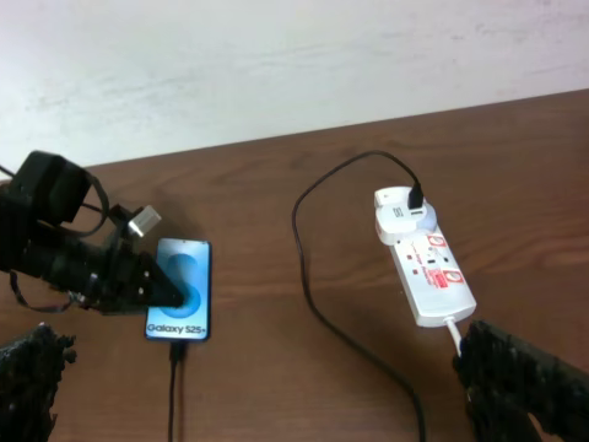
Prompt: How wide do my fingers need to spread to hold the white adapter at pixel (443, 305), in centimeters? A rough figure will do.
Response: Maybe 7 cm.

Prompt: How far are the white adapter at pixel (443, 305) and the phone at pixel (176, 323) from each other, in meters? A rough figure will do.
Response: Somewhere around 0.31 m.

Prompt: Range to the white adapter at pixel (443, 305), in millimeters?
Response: About 423 mm from the camera.

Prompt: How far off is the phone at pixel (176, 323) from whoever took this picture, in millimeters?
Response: I'd say 486 mm.

